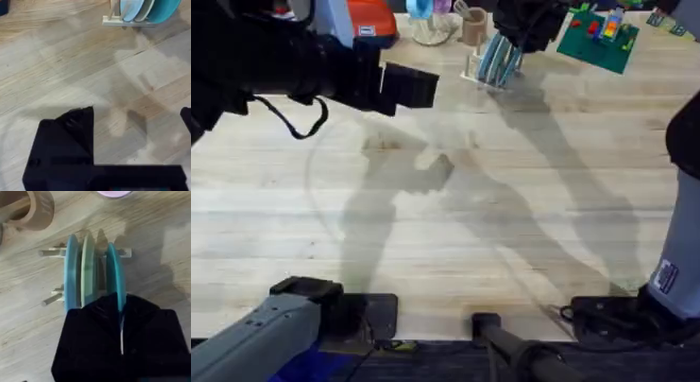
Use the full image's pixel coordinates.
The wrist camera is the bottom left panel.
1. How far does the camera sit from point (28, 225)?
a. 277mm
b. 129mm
a
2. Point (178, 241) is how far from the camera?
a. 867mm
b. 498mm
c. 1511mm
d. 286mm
d
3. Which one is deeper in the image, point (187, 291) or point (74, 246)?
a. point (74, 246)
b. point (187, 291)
b
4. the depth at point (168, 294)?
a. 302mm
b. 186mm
a
